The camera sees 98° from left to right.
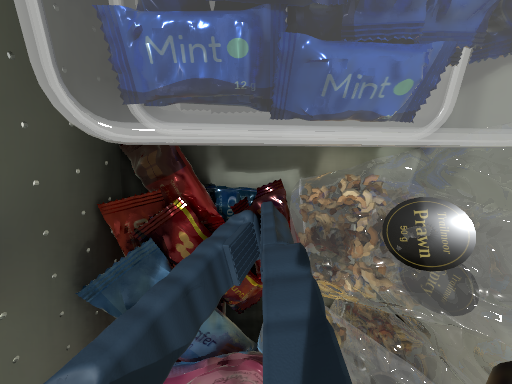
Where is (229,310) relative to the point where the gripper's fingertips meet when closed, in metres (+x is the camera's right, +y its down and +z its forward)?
(-0.035, 0.100, 0.043)

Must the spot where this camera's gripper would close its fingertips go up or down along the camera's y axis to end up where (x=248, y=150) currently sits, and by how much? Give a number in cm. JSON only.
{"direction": "up", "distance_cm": 6.0}

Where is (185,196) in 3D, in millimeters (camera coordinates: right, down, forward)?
(-50, 3, 157)

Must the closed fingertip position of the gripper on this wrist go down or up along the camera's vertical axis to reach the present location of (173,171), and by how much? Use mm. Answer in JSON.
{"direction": "up", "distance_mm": 40}

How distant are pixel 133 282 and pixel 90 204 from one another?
0.194 ft

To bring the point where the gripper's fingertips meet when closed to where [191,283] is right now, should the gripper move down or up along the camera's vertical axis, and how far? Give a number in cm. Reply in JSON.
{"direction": "down", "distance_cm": 2.1}

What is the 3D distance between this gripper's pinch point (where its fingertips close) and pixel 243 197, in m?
0.028

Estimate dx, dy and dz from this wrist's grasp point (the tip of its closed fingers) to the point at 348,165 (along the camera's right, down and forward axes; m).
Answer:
(0.074, -0.049, 0.002)

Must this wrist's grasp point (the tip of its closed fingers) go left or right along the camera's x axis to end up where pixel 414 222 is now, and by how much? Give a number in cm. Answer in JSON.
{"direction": "right", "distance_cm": 8.2}

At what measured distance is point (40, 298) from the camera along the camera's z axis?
4.64 inches

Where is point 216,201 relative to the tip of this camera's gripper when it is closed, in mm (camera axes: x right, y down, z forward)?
(-39, -18, -14)

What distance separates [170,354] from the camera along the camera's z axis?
0.099 metres

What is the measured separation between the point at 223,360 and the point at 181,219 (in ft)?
0.383

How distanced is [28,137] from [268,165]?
5.68 inches

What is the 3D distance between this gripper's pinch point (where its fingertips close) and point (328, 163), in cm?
7.5

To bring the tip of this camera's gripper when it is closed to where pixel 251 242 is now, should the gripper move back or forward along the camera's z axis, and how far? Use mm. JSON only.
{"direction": "back", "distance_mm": 33}

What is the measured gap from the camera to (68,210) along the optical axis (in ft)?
0.426

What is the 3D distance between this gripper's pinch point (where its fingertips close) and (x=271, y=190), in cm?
2.8

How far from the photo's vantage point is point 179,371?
0.154m

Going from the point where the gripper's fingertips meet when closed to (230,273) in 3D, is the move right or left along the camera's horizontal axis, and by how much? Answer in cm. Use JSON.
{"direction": "left", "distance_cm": 2.3}
